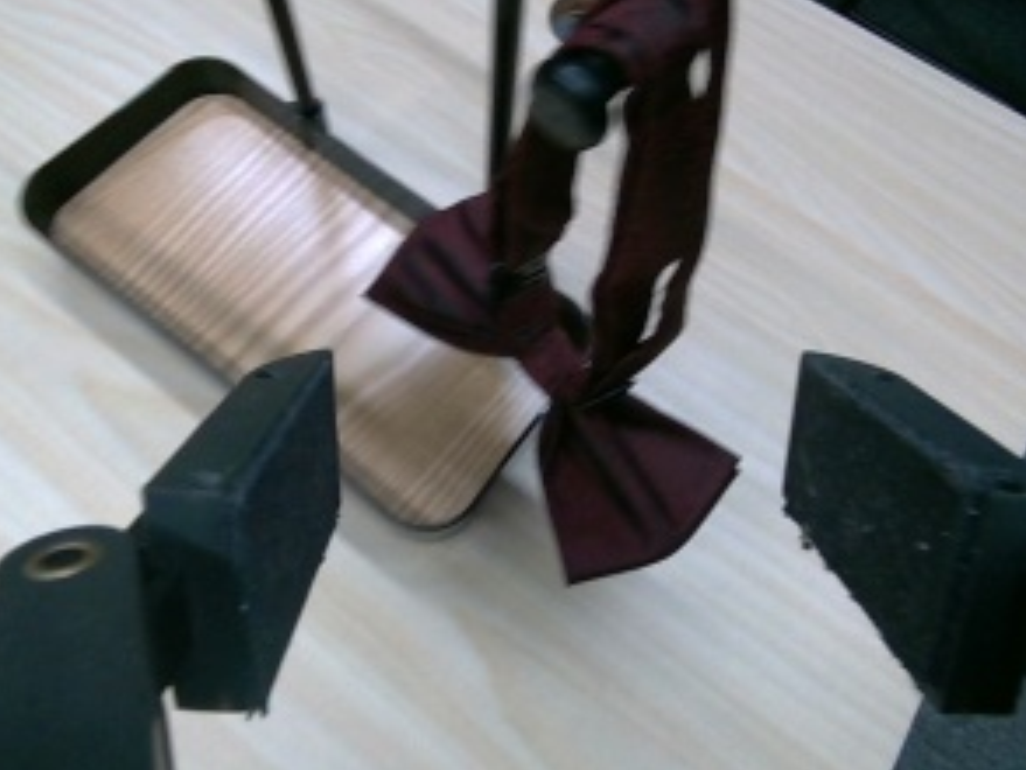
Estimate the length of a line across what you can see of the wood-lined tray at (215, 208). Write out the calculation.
True size ~ 19.8 cm
Opposite edges: (110, 119), (513, 444)
Size in pixels = sqrt((513 - 110)**2 + (444 - 119)**2) = 518 px
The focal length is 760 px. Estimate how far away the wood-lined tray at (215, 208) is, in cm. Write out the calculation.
Depth = focal length * true size / size in pixels = 760 * 19.8 / 518 = 29.1 cm
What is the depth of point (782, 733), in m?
0.247
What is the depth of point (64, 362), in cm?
27.7
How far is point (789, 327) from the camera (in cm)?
30.6
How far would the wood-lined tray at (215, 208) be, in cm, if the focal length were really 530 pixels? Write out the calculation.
Depth = focal length * true size / size in pixels = 530 * 19.8 / 518 = 20.3 cm
